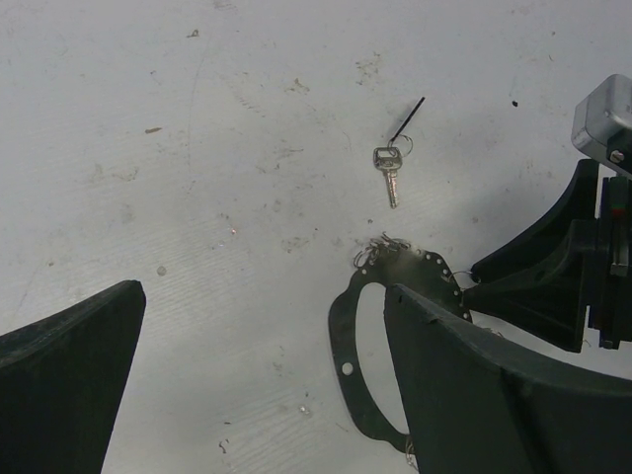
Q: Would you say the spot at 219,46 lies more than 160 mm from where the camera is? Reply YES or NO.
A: YES
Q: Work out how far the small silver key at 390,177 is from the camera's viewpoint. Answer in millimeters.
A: 363
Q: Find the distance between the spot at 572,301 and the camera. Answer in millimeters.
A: 277
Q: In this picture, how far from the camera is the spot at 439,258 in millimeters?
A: 359
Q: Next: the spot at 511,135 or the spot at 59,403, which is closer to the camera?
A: spot at 59,403
